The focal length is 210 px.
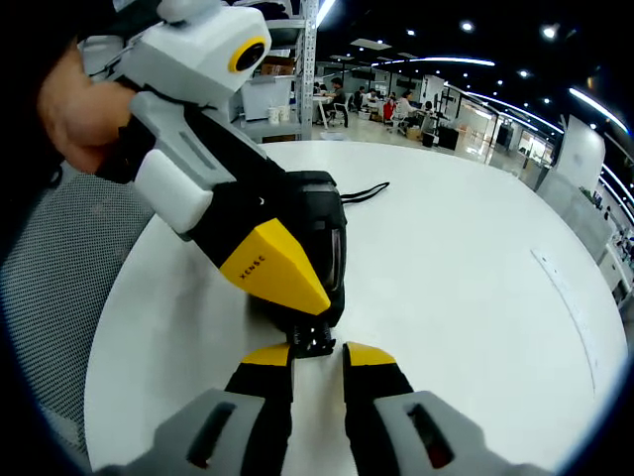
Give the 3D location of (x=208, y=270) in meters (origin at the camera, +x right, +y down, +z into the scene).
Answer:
(-0.100, 0.022, 0.168)

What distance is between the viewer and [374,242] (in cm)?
20.5

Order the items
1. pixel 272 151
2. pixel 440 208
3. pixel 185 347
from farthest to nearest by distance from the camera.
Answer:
pixel 272 151 > pixel 440 208 > pixel 185 347

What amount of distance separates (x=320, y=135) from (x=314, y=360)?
3.60m

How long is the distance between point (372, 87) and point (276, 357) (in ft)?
20.50

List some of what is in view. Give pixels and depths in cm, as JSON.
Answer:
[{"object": "small metal end hook", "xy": [312, 340], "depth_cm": 11.8}]

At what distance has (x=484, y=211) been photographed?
0.917 ft

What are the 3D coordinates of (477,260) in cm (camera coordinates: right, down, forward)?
(18.0, 1.7, 19.0)

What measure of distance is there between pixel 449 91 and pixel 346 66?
2819mm

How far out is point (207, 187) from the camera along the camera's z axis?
6.5cm

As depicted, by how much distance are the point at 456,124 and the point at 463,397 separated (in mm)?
5827

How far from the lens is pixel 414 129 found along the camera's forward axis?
3.51 m

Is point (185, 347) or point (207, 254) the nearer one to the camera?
point (207, 254)

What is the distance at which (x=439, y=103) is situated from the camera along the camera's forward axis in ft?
11.82

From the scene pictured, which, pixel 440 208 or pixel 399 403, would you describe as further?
pixel 440 208

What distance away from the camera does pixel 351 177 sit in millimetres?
319

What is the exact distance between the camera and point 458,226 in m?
0.24

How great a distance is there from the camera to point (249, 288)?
0.267 ft
